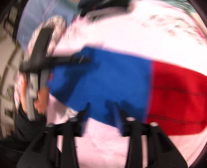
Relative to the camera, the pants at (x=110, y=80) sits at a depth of 6 inches.
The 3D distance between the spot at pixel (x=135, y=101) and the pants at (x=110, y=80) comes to 3 inches.
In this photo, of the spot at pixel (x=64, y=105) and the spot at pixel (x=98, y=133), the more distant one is the spot at pixel (x=64, y=105).
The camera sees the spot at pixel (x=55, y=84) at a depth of 9 inches.
